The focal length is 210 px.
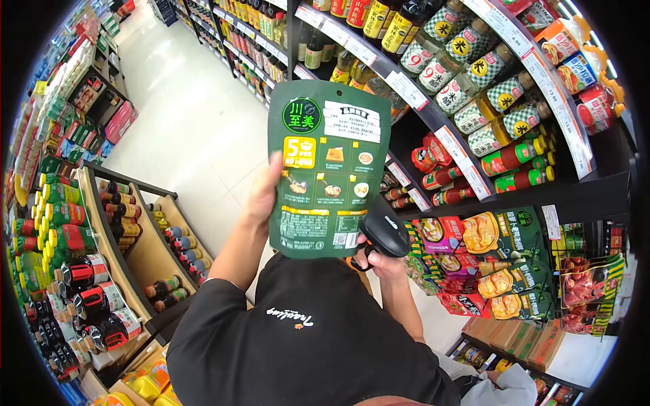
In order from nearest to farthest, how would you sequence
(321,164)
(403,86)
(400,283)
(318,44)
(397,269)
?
(321,164) < (397,269) < (400,283) < (403,86) < (318,44)

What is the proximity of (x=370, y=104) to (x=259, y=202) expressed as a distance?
213 millimetres

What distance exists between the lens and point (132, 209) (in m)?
0.669

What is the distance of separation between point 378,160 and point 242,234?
245 millimetres

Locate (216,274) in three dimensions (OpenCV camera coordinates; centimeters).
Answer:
(-20.1, 13.0, 34.1)

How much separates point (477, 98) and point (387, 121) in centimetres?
23.9

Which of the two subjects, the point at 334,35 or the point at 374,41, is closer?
the point at 374,41

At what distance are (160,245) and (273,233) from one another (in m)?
0.829

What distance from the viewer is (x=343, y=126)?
0.873 feet

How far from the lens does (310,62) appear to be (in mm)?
638

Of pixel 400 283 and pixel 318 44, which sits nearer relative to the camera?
pixel 400 283

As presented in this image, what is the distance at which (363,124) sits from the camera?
277 millimetres

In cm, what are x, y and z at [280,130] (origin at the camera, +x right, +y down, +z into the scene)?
(-5.6, -9.5, 25.3)

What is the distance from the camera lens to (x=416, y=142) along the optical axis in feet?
3.584

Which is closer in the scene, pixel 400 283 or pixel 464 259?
pixel 400 283

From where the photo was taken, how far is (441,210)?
2.053 feet

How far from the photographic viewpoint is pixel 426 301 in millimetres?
1656

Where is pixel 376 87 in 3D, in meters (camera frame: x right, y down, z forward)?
(0.148, -0.333, 0.516)

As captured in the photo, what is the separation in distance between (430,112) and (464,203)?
0.985 feet

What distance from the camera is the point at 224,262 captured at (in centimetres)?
33.3

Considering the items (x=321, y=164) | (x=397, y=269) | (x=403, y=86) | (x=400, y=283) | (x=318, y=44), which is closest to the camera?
(x=321, y=164)

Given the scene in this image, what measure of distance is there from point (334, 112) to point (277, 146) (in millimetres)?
87

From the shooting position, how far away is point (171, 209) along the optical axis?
1103mm
